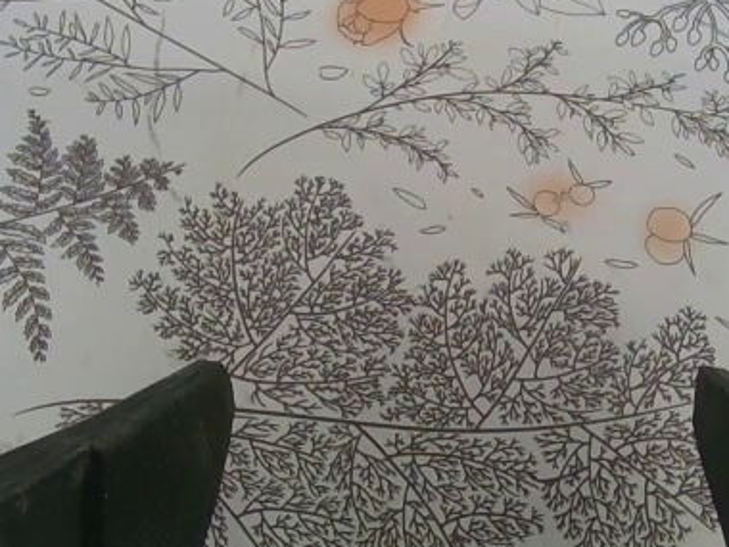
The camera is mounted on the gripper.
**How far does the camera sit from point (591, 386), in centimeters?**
16.8 cm

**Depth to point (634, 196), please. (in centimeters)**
18.0 cm

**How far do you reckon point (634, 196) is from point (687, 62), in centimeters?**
4.2 cm

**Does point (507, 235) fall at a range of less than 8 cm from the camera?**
No

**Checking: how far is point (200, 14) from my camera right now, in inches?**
7.9 in

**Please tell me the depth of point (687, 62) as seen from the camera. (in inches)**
7.4 in

